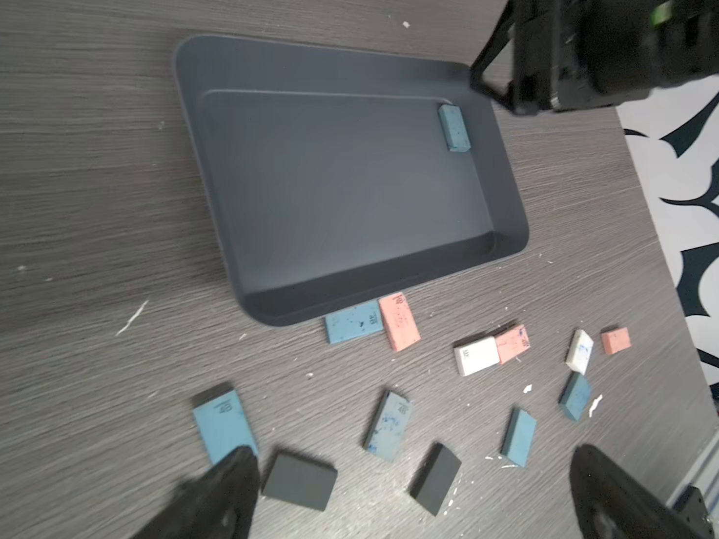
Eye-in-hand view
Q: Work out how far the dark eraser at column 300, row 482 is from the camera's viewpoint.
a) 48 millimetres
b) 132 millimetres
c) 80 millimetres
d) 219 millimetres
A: d) 219 millimetres
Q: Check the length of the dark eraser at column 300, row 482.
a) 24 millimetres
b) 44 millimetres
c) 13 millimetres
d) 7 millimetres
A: b) 44 millimetres
